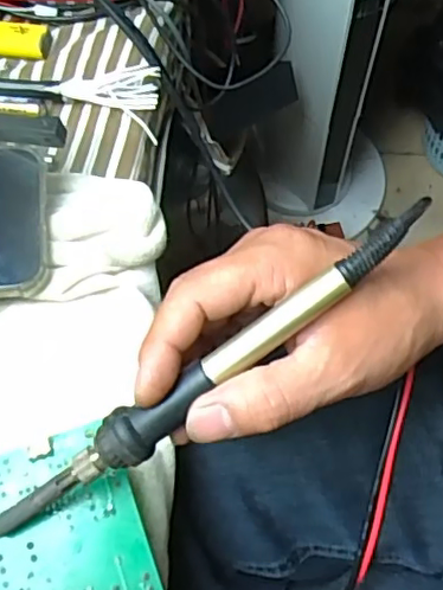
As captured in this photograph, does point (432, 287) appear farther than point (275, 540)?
No

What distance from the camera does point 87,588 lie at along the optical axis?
0.28 metres

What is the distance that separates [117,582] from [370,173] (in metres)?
0.93

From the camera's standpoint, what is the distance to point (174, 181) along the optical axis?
2.439 ft

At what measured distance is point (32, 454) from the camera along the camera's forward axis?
29.4 cm

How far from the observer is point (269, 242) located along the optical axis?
0.863 feet

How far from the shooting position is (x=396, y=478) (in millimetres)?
370

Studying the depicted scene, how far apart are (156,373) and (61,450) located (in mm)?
73

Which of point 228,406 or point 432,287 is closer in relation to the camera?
point 228,406

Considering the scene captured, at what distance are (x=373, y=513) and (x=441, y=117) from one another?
75.8cm

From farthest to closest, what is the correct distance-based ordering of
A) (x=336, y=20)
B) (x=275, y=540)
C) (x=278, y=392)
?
(x=336, y=20)
(x=275, y=540)
(x=278, y=392)

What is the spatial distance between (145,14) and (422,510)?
0.33 meters

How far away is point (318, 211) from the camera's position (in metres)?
1.07

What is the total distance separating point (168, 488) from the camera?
0.32m

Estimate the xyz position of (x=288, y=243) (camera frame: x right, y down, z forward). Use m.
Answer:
(0.026, -0.020, 0.264)

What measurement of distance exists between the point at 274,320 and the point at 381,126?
983mm

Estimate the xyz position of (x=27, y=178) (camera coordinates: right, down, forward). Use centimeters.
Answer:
(-9.5, -5.7, 33.1)

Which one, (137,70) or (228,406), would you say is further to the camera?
(137,70)

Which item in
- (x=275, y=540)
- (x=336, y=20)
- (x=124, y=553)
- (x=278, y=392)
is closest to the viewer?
(x=278, y=392)

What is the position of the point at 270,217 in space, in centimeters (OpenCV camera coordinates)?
(8.1, -12.8, 109.9)

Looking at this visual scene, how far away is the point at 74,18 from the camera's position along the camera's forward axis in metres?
0.42

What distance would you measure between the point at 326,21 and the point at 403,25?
1.777 ft

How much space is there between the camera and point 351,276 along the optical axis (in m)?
0.26
